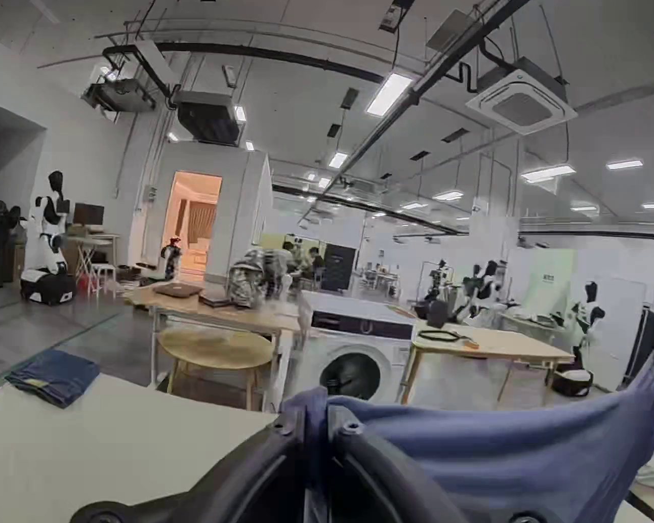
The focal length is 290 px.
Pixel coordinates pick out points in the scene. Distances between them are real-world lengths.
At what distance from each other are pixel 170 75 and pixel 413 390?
5491mm

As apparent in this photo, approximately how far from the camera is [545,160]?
6570 mm

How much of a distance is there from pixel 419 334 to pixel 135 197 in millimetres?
5875

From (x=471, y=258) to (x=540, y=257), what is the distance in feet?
7.187

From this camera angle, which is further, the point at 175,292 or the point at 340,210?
the point at 340,210

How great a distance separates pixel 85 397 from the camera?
614mm

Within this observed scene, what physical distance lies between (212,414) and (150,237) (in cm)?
618.0

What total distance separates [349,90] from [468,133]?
361.7cm

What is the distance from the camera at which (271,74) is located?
626.6cm

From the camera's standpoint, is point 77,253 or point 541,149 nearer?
point 77,253

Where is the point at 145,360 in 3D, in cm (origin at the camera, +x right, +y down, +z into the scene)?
(-153.3, 82.2, 201.6)

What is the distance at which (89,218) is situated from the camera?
404.3cm

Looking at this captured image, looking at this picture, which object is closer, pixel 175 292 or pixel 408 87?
pixel 175 292

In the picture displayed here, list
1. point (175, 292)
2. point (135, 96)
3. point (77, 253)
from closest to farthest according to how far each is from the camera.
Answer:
point (175, 292) → point (77, 253) → point (135, 96)

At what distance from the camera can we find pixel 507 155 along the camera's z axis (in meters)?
6.408

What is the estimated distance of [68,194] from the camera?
3.662 m

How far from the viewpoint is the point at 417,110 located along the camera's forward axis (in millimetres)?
6841

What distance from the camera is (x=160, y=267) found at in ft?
10.550

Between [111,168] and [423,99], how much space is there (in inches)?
289.22

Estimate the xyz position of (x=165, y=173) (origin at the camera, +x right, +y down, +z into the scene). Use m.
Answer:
(-3.652, -2.091, 5.770)

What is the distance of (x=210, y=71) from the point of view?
613.2cm

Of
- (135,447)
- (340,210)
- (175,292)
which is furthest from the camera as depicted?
(340,210)

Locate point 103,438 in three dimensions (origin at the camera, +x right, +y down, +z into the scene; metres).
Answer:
(-0.577, 0.452, 0.498)
